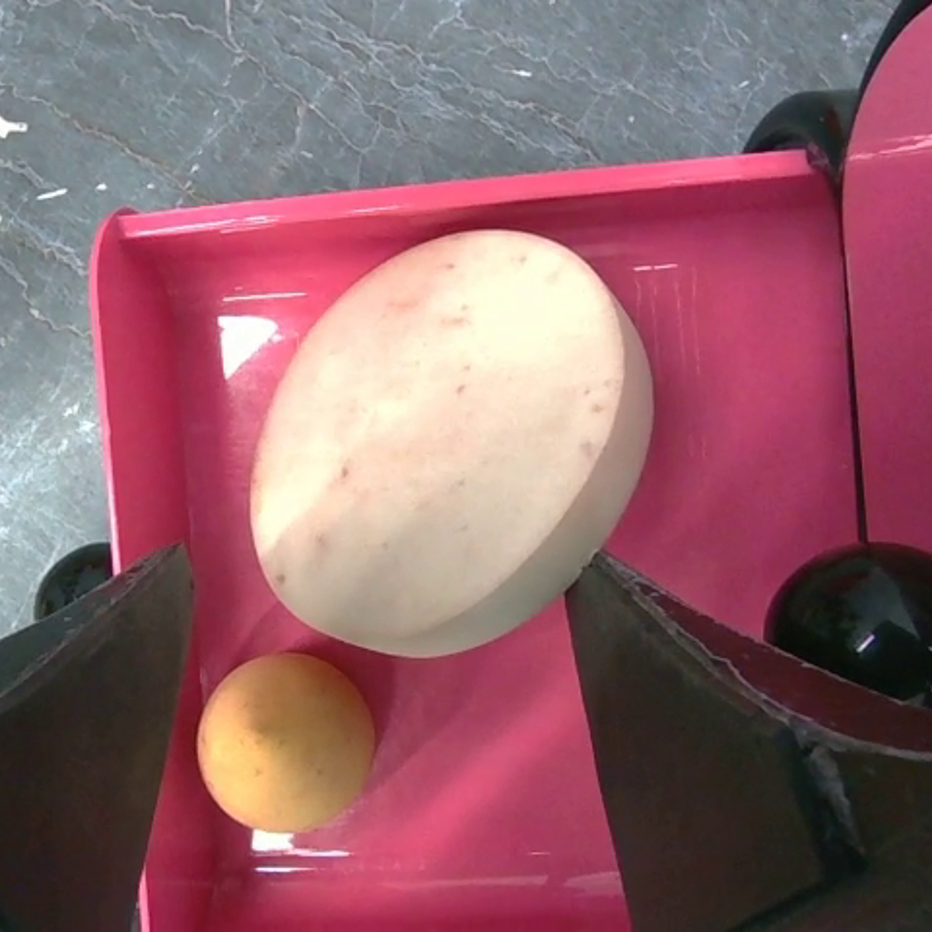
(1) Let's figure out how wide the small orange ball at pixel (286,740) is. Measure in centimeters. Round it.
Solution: Approximately 4cm.
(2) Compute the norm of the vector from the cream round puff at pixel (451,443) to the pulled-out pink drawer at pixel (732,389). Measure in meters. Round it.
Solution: Approximately 0.09m.
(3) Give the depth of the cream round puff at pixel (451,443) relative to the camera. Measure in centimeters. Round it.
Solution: Approximately 15cm.
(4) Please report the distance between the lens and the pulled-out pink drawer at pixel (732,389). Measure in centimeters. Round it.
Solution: Approximately 20cm.
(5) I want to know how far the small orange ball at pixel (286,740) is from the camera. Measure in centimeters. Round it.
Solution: Approximately 17cm.
